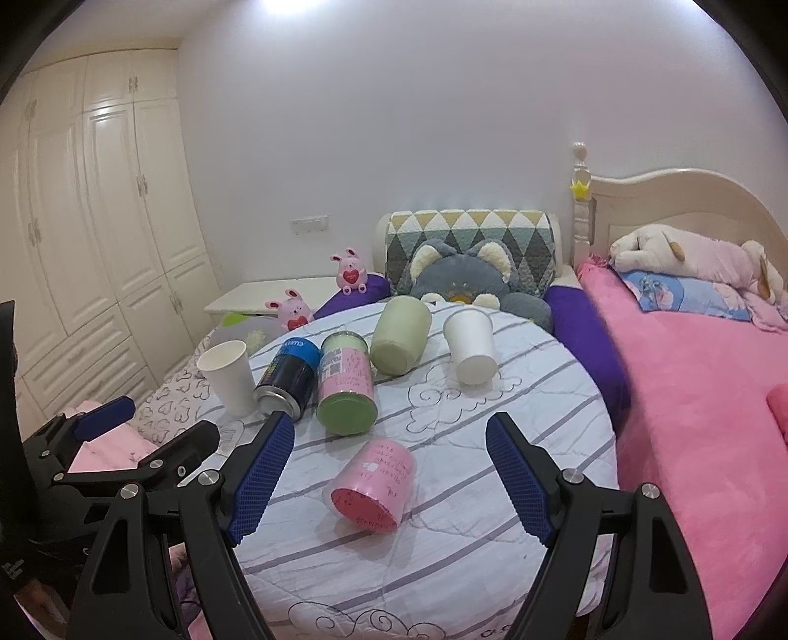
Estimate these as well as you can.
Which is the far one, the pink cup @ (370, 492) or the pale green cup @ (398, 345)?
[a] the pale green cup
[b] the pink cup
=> a
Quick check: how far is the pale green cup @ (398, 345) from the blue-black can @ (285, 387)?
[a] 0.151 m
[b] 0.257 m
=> a
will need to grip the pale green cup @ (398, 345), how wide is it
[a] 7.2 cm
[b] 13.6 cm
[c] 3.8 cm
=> a
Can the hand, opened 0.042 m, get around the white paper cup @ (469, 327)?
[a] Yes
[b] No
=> b
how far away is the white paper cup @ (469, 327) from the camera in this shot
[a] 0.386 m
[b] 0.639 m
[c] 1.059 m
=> a
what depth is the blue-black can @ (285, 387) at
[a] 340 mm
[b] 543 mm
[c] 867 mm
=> a
